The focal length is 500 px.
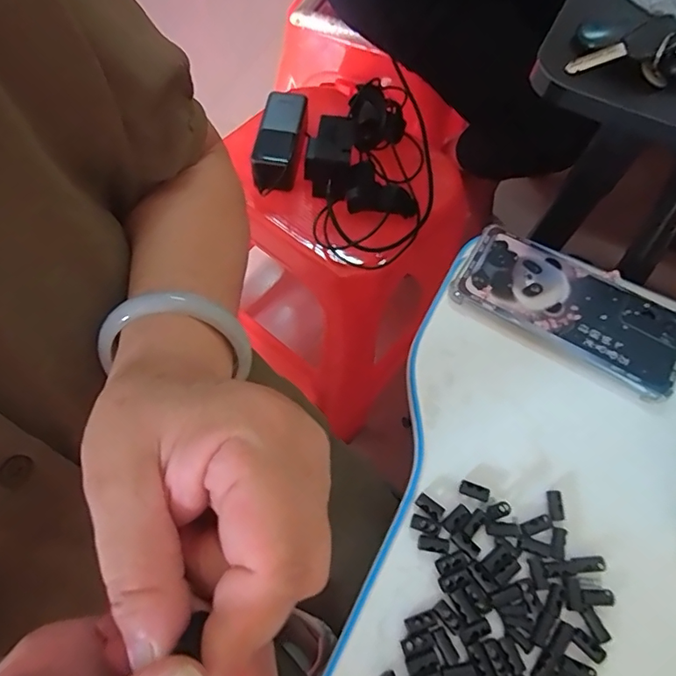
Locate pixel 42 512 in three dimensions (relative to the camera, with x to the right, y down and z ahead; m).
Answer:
(-0.132, 0.078, 0.216)

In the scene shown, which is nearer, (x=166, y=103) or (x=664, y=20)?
(x=166, y=103)

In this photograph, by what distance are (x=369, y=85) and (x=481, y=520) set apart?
0.605 m

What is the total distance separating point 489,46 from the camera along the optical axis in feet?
2.408

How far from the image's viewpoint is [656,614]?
1.004 ft

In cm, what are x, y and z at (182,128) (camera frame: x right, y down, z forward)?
(-9.0, -12.0, 28.8)

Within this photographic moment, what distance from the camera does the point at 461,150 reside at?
86.7 cm

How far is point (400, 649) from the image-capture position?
28.8 centimetres

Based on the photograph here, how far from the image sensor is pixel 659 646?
0.983 feet

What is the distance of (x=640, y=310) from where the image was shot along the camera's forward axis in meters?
0.394

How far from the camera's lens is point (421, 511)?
1.051 ft

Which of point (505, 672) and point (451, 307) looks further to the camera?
point (451, 307)

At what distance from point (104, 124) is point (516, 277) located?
11.82 inches

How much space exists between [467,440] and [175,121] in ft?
0.884

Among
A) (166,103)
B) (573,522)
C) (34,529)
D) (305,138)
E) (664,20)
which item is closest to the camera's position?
(34,529)

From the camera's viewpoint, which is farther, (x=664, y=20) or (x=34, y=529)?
(x=664, y=20)

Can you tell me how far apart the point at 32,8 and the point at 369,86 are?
57.7cm

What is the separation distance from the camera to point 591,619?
0.987 ft

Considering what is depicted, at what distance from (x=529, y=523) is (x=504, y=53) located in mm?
661

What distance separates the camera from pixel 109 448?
14.5 centimetres

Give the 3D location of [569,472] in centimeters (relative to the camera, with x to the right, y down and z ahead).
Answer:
(15.3, 8.9, 34.2)

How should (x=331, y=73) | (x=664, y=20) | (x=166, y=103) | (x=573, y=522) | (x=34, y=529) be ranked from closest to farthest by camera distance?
1. (x=34, y=529)
2. (x=166, y=103)
3. (x=573, y=522)
4. (x=664, y=20)
5. (x=331, y=73)

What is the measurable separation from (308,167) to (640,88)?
39.2 centimetres
